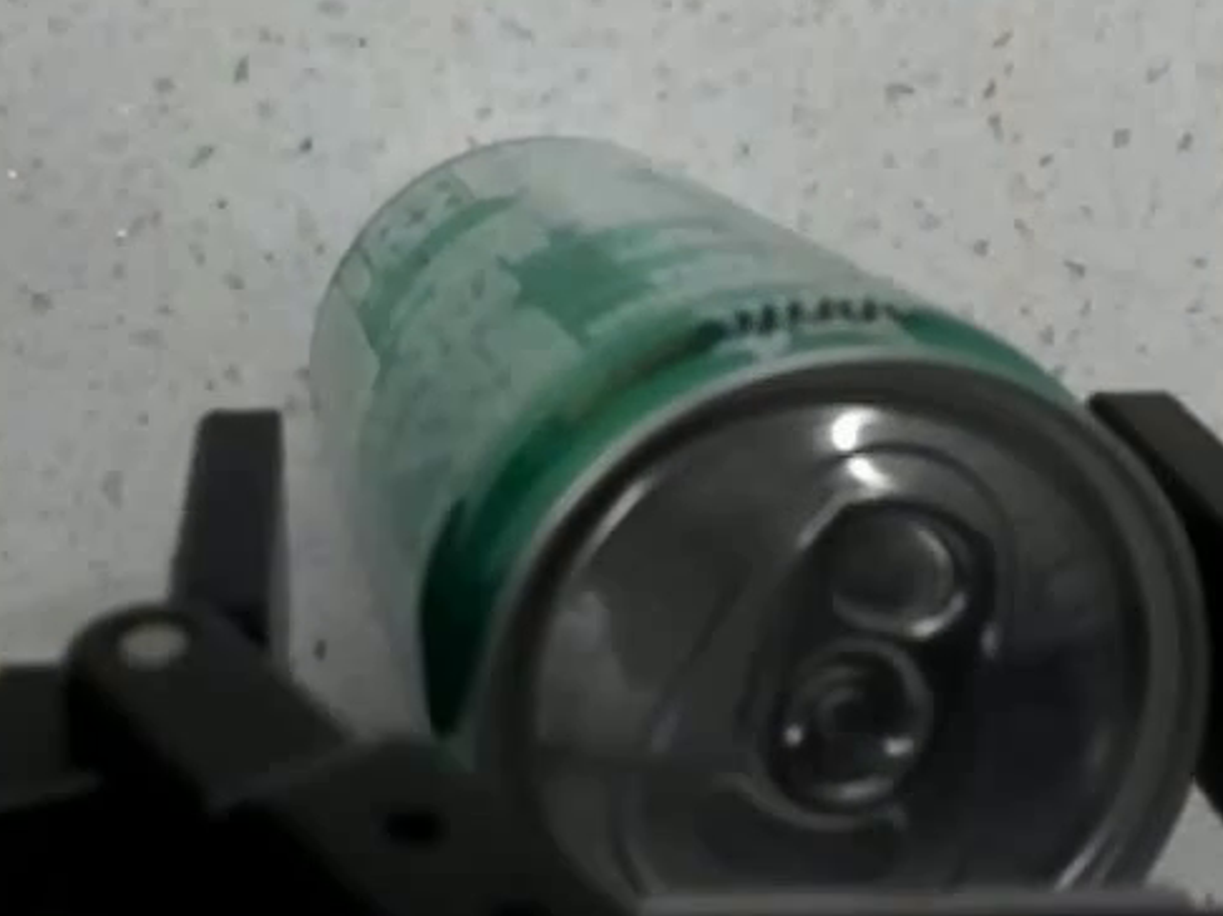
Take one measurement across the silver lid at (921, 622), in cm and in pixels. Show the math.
True size ≈ 5.2 cm
Opposite edges: (504, 634), (1196, 615)
Apparent size = sqrt((1196 - 504)^2 + (634 - 615)^2) = 692 px
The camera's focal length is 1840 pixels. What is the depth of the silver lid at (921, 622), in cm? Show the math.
Distance from the camera = focal length * true size / apparent size = 1840 * 5.2 / 692 = 13.8 cm
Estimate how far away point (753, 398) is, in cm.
13.4
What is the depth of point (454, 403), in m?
0.157
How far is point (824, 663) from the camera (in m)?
0.139
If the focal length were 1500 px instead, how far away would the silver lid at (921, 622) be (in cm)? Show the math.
Distance from the camera = focal length * true size / apparent size = 1500 * 5.2 / 692 = 11.3 cm
